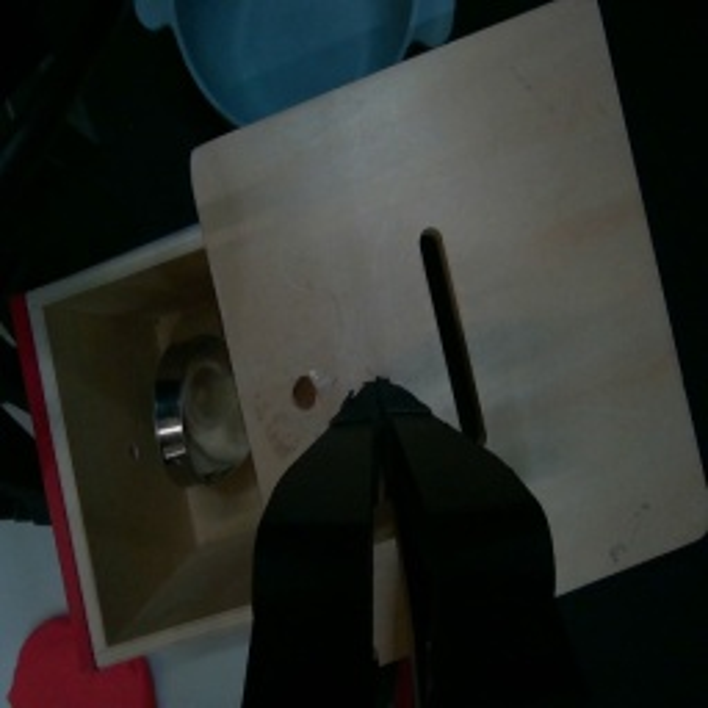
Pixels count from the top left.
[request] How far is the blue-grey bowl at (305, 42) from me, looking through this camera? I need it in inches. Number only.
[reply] 10.4
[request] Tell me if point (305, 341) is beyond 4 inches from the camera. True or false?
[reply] true
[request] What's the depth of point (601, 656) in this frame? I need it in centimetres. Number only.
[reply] 26.3
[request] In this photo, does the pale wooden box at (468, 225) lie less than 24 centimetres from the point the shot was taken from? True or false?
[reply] true
